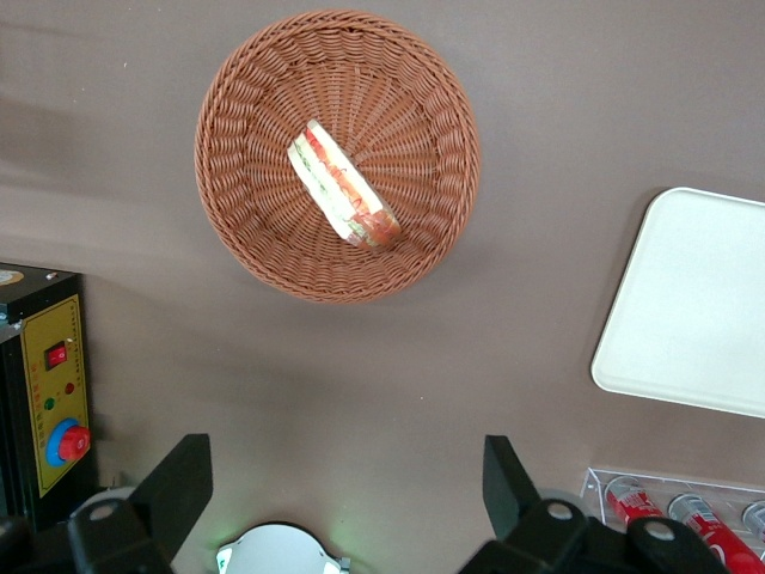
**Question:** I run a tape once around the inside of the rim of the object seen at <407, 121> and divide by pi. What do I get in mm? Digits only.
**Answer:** 275

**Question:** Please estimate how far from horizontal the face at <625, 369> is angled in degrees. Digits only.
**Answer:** 1

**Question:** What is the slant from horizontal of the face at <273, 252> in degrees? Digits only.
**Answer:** 58

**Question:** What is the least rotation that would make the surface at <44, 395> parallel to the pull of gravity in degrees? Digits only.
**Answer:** 2

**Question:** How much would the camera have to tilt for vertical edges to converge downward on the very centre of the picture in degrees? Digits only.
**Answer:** 17

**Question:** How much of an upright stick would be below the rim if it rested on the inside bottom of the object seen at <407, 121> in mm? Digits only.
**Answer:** 44

